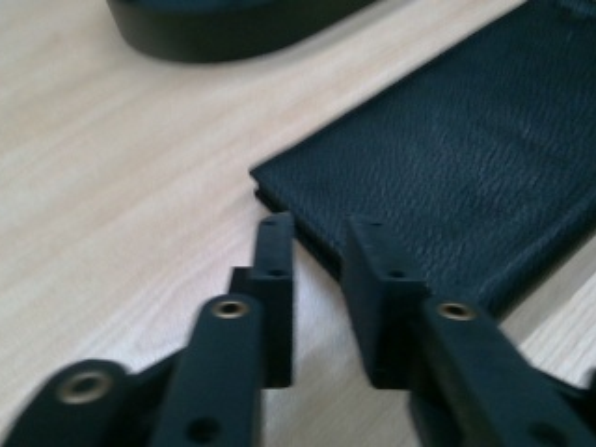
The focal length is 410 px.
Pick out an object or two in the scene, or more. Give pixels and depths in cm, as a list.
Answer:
- wallet (481, 159): 14.1 cm

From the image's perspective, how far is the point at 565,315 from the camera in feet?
0.413

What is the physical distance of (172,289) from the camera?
0.457 feet

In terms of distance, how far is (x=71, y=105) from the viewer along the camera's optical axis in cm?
20.7

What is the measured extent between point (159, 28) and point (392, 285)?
0.637 ft

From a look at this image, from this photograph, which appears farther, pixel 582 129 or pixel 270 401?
pixel 582 129

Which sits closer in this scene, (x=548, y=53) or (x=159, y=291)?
(x=159, y=291)

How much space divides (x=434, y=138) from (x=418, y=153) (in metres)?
0.012

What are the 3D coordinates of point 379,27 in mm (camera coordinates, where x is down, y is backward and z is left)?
(-110, -229, -45)

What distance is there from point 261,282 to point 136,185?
116 millimetres

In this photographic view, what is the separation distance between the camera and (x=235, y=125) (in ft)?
0.617

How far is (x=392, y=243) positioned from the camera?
0.291 ft

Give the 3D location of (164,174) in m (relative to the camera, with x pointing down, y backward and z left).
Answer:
(-0.021, -0.173, 0.058)

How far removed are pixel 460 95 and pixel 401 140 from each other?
0.037 metres

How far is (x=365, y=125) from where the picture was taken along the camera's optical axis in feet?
0.544

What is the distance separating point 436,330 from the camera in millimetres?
66

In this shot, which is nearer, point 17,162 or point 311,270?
point 311,270

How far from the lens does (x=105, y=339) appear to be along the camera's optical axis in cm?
13.0
